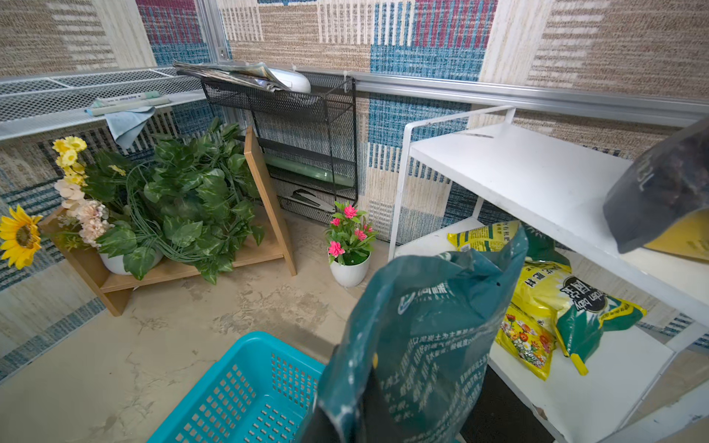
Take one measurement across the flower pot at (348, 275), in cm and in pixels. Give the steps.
Physical span ≈ 8.1 cm
Opposite edges: (333, 275), (368, 268)
Apparent span = √((368 − 333)² + (275 − 268)²) = 36 px
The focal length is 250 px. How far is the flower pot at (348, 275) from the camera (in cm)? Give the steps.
Depth = focal length × physical span ÷ apparent span = 250 × 8.1 ÷ 36 = 56.2 cm
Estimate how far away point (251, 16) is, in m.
0.59
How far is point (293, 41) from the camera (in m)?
0.57
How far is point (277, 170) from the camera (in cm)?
61.1
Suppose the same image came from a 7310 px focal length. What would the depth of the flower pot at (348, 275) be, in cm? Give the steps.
Depth = focal length × physical span ÷ apparent span = 7310 × 8.1 ÷ 36 = 1644.8 cm
